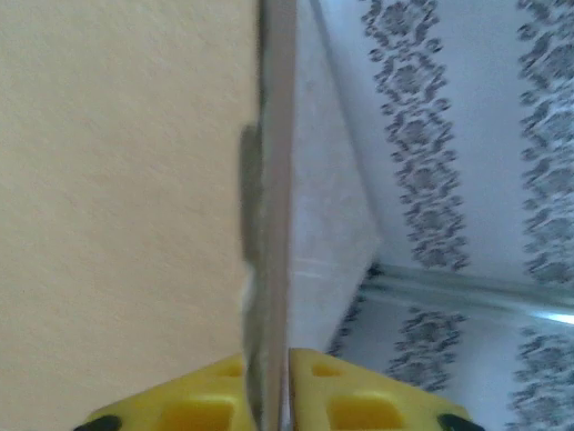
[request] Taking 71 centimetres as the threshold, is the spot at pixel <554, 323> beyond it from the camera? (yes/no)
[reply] no
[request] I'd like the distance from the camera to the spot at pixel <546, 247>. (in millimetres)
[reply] The depth is 478 millimetres.
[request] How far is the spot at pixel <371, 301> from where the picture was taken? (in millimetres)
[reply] It's roughly 611 millimetres from the lens.
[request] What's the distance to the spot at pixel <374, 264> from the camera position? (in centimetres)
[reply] That's 61.8 centimetres.
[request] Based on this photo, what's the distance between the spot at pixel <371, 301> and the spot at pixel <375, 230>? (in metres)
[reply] 0.112 metres or so.
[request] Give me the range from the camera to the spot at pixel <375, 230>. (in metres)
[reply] The spot at pixel <375, 230> sits about 0.562 metres away.
